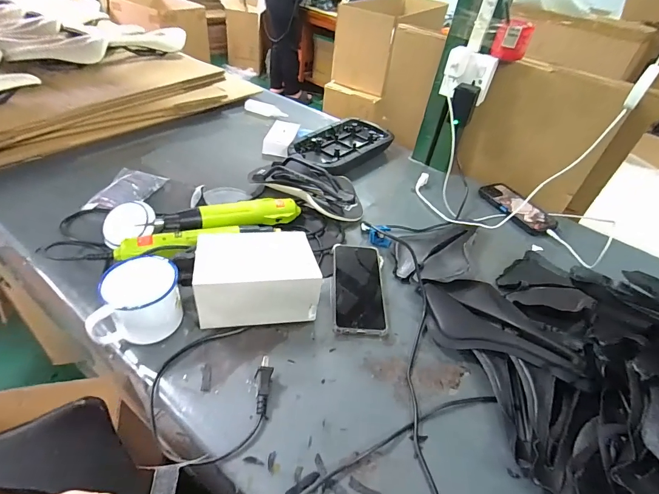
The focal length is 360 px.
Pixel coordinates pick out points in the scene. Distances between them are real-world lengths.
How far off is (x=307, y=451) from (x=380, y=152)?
71.1 centimetres

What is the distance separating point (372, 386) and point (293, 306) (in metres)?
0.147

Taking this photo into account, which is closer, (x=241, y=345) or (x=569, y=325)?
(x=241, y=345)

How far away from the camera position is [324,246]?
64.0 cm

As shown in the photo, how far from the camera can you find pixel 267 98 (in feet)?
3.615

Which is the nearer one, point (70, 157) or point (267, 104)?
point (70, 157)

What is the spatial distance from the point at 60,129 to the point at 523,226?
38.98 inches

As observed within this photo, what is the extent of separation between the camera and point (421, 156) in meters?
0.928

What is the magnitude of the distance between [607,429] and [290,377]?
13.85 inches

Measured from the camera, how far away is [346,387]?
45.8cm

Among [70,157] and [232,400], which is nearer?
[232,400]

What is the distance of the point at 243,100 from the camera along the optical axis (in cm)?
103.7

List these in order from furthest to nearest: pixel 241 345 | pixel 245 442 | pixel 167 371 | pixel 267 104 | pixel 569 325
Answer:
pixel 267 104, pixel 569 325, pixel 241 345, pixel 167 371, pixel 245 442

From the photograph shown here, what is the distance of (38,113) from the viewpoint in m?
0.770

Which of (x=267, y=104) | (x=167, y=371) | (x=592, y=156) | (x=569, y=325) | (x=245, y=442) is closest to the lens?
(x=245, y=442)

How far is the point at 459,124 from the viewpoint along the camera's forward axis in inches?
29.68

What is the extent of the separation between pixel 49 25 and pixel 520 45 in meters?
1.212

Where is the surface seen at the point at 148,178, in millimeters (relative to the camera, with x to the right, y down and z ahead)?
(-350, -134, 707)

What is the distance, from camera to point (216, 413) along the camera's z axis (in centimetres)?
42.0

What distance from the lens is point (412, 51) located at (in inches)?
34.08

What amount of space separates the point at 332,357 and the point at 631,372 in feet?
1.112

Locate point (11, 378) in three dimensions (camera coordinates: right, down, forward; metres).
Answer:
(-1.029, 0.427, 1.181)

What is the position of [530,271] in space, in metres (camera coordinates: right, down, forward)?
(0.348, 0.042, 0.630)
